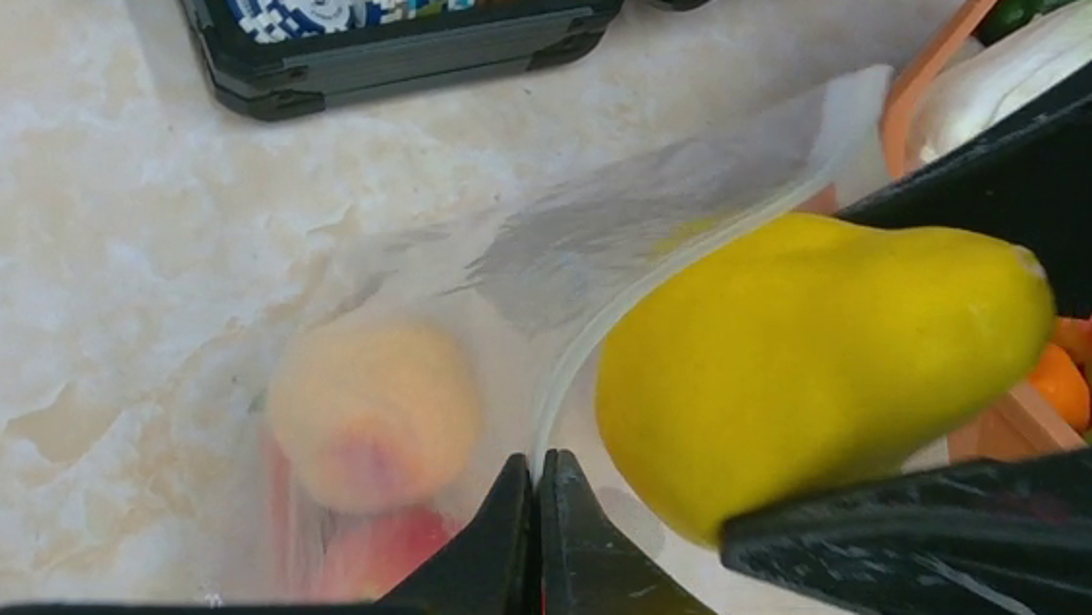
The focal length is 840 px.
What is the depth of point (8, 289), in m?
0.349
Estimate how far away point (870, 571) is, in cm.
13.5
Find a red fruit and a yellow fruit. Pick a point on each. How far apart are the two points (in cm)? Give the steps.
Red fruit: at (377, 544), depth ~ 35.9 cm
Yellow fruit: at (828, 343), depth ~ 13.7 cm
Difference across the image ~ 14.3 cm
Depth difference = 35.9 - 13.7 = 22.2 cm
Distance = sqrt(difference across the image**2 + depth difference**2) = sqrt(14.3**2 + 22.2**2) = 26.4 cm
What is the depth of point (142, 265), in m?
0.368
